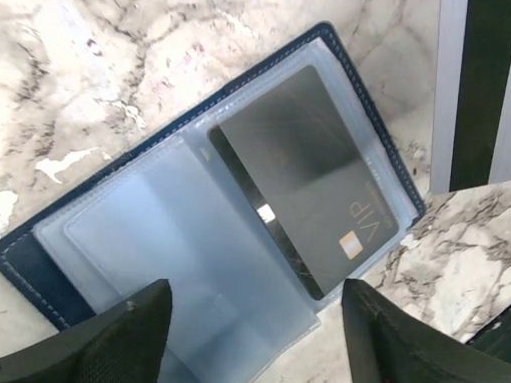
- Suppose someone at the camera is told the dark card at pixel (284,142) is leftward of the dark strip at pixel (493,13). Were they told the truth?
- yes
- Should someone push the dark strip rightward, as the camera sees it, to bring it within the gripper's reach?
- no
